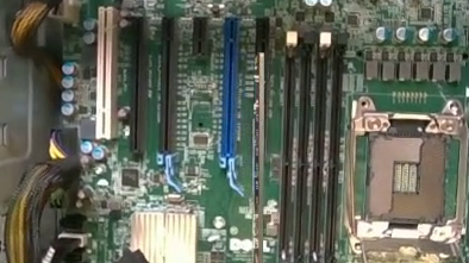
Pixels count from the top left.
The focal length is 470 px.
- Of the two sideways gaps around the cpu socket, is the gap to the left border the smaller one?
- no
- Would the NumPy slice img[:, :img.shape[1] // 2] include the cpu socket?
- no
